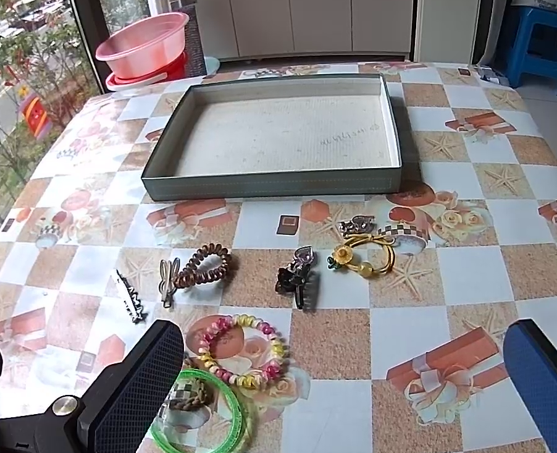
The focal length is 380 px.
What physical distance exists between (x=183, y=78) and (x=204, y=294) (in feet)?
4.207

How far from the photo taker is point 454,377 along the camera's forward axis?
0.835ft

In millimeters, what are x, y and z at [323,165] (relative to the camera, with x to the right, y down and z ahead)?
(50, -70, 428)

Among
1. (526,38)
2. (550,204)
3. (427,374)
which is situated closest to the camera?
(427,374)

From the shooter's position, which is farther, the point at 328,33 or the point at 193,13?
the point at 328,33

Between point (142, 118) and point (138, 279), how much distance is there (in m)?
0.315

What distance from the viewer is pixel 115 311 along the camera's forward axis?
0.345m

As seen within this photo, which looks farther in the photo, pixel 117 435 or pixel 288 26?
pixel 288 26

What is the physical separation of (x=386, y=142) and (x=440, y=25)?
1.336 m

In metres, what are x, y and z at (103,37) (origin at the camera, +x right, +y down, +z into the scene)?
(-0.764, -0.764, 1.328)

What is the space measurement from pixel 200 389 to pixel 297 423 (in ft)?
0.263

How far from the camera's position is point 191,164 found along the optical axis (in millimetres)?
467

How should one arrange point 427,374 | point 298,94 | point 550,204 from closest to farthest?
point 427,374, point 550,204, point 298,94

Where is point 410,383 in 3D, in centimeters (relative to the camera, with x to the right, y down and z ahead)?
(9.7, 12.1, 26.0)

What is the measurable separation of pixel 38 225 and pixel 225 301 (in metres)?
0.315

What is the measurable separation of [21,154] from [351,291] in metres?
1.258

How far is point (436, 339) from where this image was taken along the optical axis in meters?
0.279

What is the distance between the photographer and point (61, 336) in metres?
0.334

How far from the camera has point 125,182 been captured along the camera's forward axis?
47.5cm

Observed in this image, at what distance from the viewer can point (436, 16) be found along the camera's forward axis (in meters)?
1.354

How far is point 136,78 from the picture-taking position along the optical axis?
1.285m

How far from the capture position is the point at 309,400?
0.267 metres
